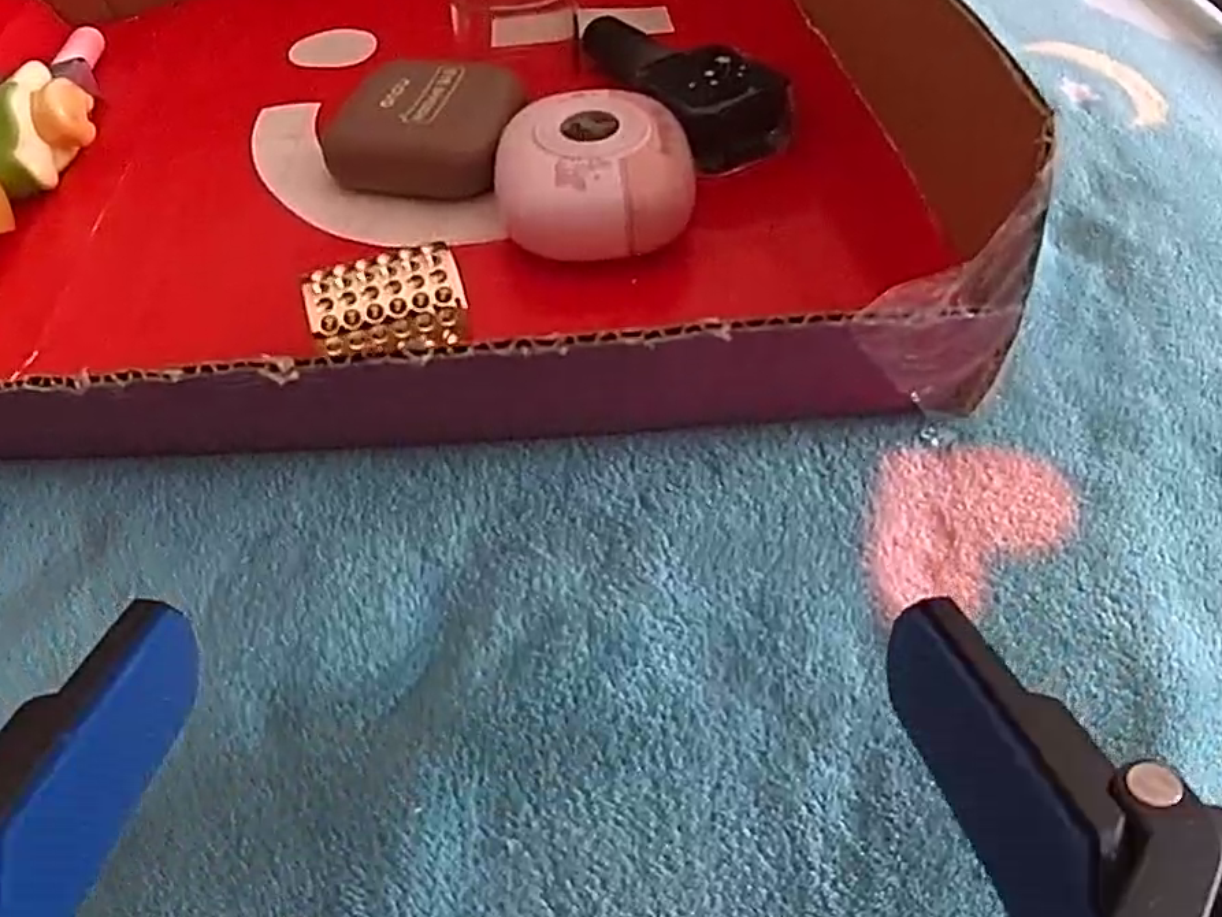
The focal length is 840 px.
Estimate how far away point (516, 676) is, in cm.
13.0
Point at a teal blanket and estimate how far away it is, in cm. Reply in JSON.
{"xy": [606, 784], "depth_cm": 11.8}
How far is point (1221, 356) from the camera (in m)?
0.160
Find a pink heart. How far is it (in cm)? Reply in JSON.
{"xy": [969, 518], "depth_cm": 14.2}
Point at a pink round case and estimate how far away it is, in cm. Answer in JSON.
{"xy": [595, 177], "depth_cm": 17.6}
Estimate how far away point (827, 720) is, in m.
0.121
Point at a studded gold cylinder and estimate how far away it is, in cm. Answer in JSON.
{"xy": [385, 303], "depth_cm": 15.6}
